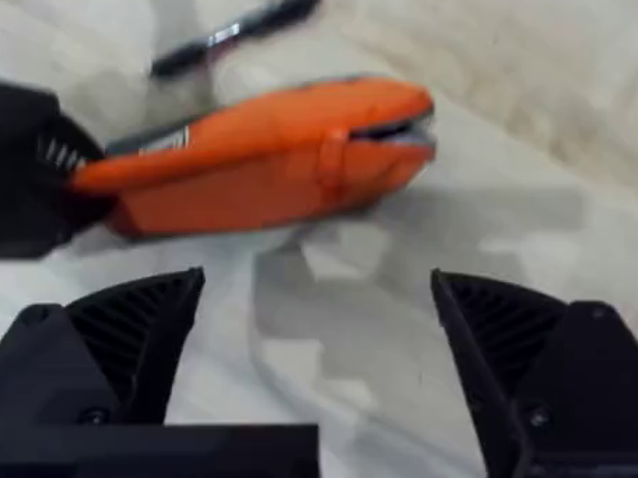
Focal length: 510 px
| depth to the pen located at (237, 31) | 35.8 cm. |
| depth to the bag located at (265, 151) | 27.5 cm. |
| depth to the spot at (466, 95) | 36.0 cm. |
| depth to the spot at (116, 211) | 32.3 cm. |
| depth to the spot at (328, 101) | 29.8 cm. |
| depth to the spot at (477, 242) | 36.7 cm. |
